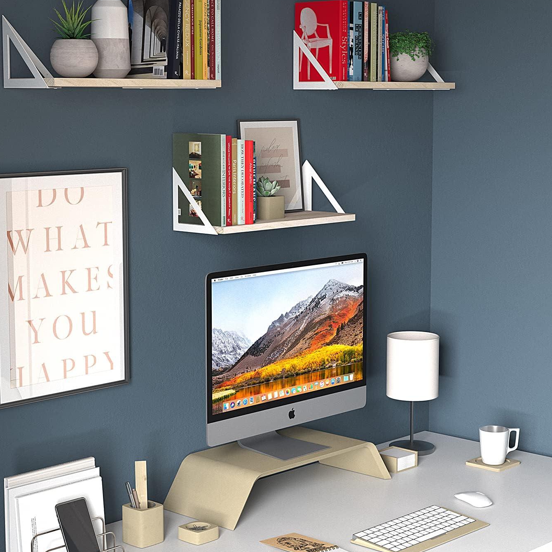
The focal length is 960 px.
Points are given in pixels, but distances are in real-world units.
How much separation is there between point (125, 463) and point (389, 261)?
1.17 m

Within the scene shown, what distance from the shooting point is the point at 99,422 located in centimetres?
243

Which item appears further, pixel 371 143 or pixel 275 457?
pixel 371 143

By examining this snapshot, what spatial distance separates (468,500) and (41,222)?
4.40 feet

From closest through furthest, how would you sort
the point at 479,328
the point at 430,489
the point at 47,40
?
1. the point at 47,40
2. the point at 430,489
3. the point at 479,328

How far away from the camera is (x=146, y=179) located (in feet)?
8.09

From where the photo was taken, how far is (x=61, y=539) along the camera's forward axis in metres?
2.17

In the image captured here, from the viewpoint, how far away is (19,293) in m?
2.20

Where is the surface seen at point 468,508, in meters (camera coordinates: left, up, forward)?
(-0.51, -0.62, 2.56)

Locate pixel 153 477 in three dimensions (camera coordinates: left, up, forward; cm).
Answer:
(33, -54, 257)

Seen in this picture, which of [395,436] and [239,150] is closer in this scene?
[239,150]

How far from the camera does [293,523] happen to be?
243cm

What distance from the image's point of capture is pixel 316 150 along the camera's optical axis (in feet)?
9.60

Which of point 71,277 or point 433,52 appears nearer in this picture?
point 71,277

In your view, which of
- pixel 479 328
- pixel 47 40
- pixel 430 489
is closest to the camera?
pixel 47 40

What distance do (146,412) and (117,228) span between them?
50cm

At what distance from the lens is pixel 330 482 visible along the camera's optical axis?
2.75m

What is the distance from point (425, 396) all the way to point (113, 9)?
1568 mm

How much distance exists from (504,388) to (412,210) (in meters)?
0.68

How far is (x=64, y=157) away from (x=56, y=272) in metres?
0.28

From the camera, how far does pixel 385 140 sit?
3148 mm

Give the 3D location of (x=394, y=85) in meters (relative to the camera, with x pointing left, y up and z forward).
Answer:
(-0.36, 0.57, 2.86)

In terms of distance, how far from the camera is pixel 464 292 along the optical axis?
3.29 metres
